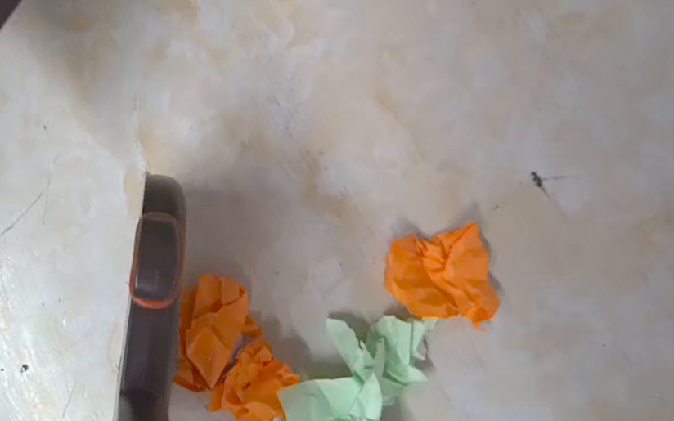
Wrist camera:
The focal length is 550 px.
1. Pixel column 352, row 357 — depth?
approximately 31.9 centimetres
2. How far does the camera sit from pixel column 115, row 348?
approximately 29.5 centimetres
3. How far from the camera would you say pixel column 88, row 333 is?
approximately 29.1 centimetres
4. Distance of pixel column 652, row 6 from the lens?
approximately 35.2 centimetres
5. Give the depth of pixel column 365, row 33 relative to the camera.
approximately 32.2 centimetres
